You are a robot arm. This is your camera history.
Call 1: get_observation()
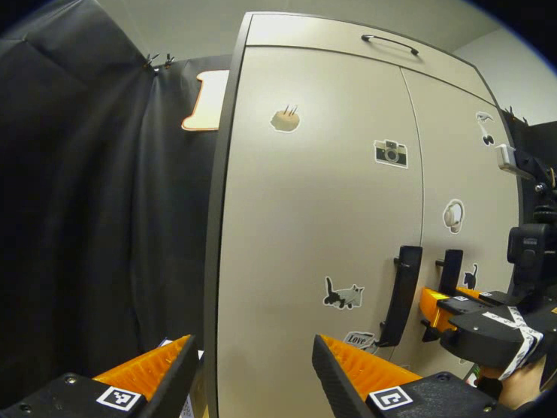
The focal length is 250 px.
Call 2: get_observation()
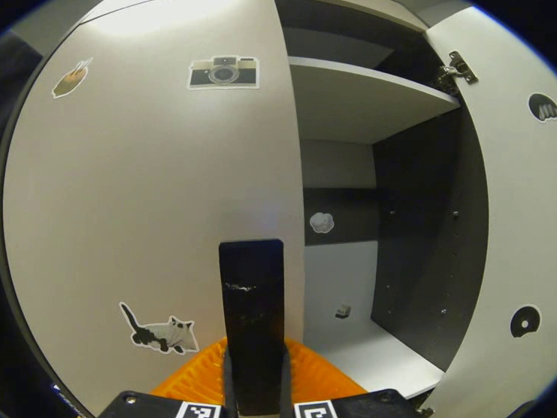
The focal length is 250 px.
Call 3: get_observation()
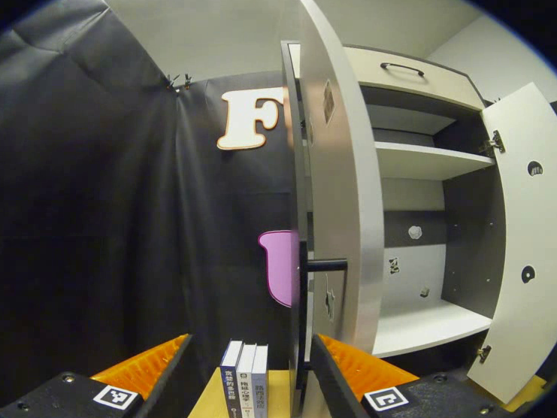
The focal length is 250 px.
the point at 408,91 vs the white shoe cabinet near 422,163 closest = the point at 408,91
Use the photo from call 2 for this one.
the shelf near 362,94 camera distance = 25 centimeters
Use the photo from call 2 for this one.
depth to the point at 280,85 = 14 centimeters
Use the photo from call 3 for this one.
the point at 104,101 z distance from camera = 40 centimeters
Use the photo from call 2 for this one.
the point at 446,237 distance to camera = 28 centimeters
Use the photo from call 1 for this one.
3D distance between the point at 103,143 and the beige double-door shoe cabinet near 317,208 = 62 centimeters
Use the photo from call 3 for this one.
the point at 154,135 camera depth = 67 centimeters
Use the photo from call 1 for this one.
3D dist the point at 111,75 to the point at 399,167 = 77 centimeters
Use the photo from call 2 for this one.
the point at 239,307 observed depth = 11 centimeters
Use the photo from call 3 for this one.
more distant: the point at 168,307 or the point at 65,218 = the point at 168,307
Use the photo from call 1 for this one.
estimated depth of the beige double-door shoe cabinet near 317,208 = 27 centimeters
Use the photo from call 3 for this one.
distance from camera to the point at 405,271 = 64 centimeters
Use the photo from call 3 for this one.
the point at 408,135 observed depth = 67 centimeters
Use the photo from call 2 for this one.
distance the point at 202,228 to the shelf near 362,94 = 26 centimeters
